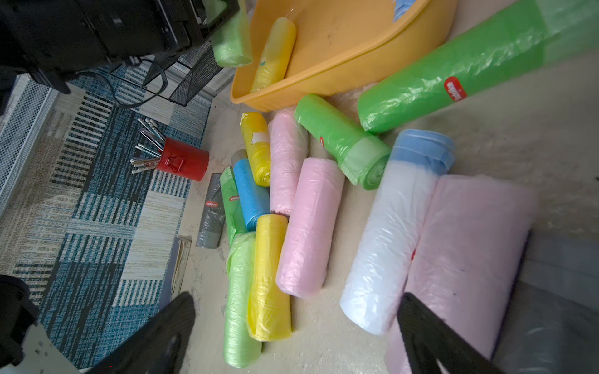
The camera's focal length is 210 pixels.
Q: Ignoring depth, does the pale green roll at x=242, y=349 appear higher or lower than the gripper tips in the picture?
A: lower
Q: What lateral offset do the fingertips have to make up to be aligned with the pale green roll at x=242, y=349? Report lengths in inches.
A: 2.6 to the left
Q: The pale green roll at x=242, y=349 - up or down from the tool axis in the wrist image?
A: down
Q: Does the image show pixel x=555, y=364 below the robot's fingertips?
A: yes
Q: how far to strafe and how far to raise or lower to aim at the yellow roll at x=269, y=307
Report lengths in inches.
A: 1.2 to the left, 5.3 down
